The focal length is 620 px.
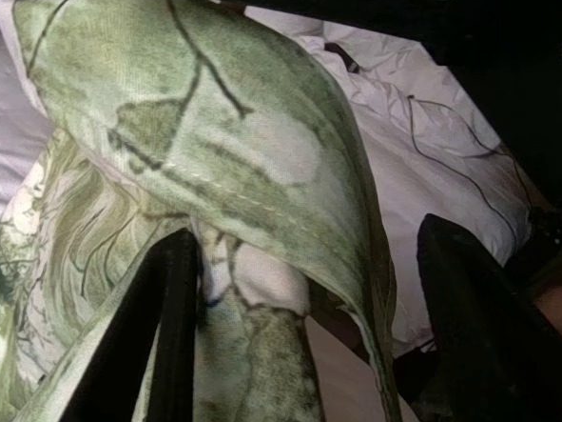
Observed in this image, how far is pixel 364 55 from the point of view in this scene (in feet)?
4.900

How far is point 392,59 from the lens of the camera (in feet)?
4.973

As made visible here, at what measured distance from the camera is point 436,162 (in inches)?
52.43

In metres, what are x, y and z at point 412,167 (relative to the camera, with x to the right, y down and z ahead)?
(0.268, -0.088, 1.291)

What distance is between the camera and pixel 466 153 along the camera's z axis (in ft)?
4.638

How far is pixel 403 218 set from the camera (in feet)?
3.922

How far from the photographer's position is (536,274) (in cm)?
136.5

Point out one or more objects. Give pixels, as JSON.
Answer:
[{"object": "shirt", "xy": [215, 110]}]

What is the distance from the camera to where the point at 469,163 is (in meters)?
1.388

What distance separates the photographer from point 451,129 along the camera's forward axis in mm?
1426
